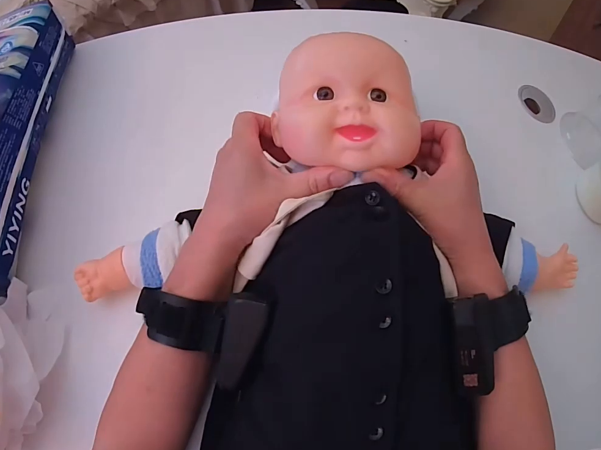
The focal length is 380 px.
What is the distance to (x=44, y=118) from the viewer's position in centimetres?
34.4

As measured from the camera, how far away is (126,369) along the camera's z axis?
233 mm

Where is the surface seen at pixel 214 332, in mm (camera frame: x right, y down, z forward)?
(-59, 73, 245)

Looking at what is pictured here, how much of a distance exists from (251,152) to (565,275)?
31.5 centimetres

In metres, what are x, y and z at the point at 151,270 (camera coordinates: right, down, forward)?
(-0.115, 0.034, 0.276)

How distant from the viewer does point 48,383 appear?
277mm

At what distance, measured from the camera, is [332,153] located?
24.1 cm

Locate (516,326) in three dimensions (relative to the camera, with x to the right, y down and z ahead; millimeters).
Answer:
(163, 70, 240)

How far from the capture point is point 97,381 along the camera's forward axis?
0.939 feet

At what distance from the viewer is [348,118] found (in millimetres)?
232

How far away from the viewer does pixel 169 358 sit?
0.758ft

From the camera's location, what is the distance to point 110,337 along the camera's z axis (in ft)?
0.987

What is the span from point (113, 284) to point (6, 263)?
120mm

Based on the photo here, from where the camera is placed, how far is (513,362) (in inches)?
9.05
